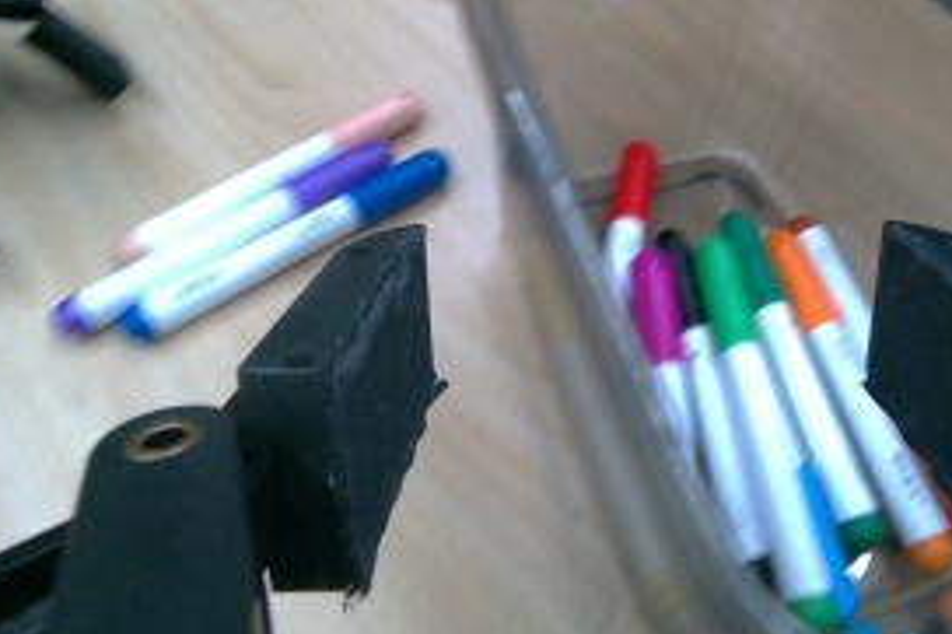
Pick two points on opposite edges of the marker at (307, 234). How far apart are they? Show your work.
Real size ≈ 13.2 cm
Opposite edges: (124, 331), (446, 162)
Apparent size = sqrt((446 - 124)^2 + (331 - 162)^2) = 364 px
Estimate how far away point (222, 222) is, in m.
0.290
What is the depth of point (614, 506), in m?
0.244
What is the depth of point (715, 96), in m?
0.336
